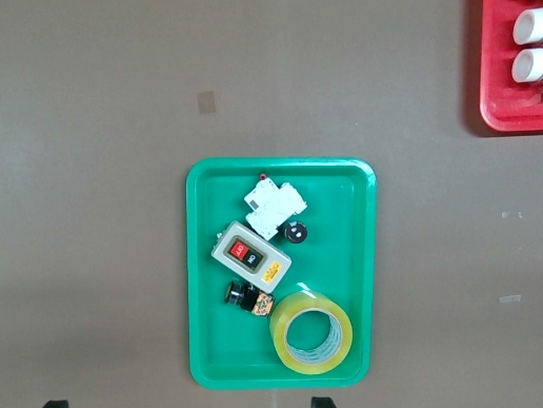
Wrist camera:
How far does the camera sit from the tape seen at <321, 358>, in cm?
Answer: 57.8 cm
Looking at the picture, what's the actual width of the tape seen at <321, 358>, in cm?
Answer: 10.8 cm
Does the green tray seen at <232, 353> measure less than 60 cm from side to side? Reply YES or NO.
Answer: YES
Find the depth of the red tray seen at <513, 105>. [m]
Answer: 0.572 m
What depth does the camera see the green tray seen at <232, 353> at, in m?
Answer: 0.612 m
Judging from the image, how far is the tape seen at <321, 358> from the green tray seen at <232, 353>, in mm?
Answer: 130 mm
